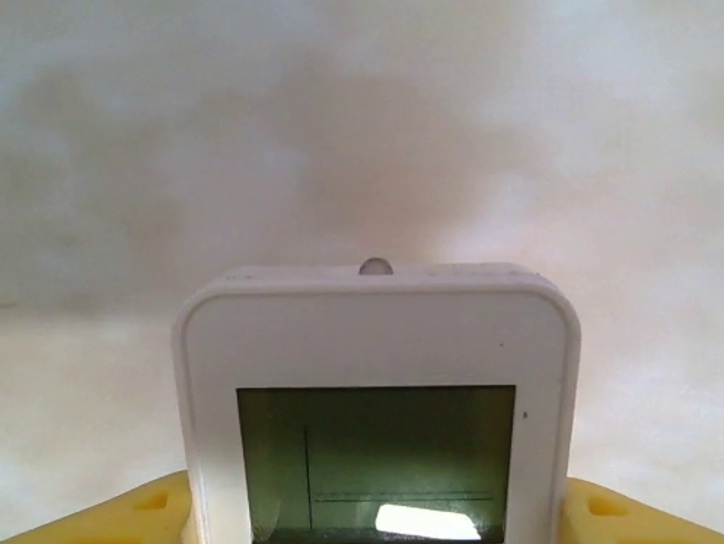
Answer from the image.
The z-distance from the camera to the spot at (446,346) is 71 mm.
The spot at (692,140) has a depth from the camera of 135 mm.
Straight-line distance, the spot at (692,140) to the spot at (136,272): 129 mm.
